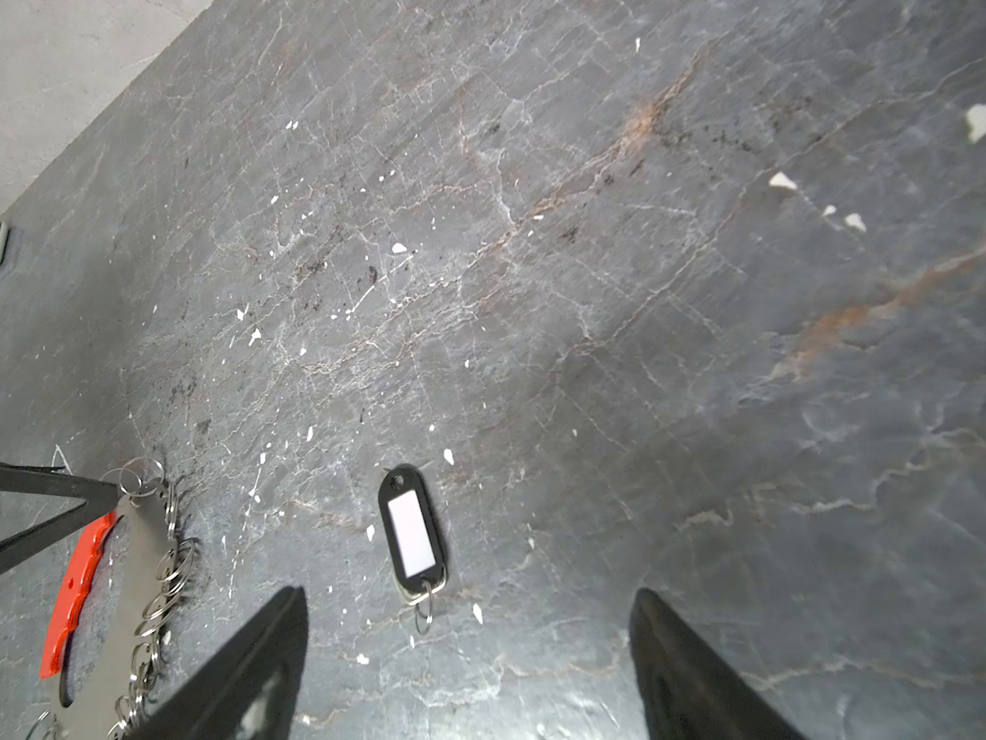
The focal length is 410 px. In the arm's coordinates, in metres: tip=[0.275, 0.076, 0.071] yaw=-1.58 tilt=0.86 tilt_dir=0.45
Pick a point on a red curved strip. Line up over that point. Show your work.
Red curved strip: pixel (76, 577)
Spot straight below the gripper: (553, 570)
Gap right in the image ≈ -0.338 m
Gap up in the image ≈ -0.026 m
Image right, in the arm's axes = (cos(yaw), sin(yaw)) = (cos(-1.58), sin(-1.58)) = (-0.009, -1.000)
Image up, in the arm's axes = (-sin(yaw), cos(yaw)) = (1.000, -0.009)
Move = gap right · image right + gap up · image up = -0.338 · (-0.009, -1.000) + (-0.026) · (1.000, -0.009) = (-0.023, 0.338) m
Target = tip + move = (0.275, 0.076) + (-0.023, 0.338) = (0.252, 0.414) m
Distance to move = √((-0.023)² + 0.338²) = 0.339 m
Lined up before the move (within 0.02 m)? 0.339 ≥ 0.02, so no
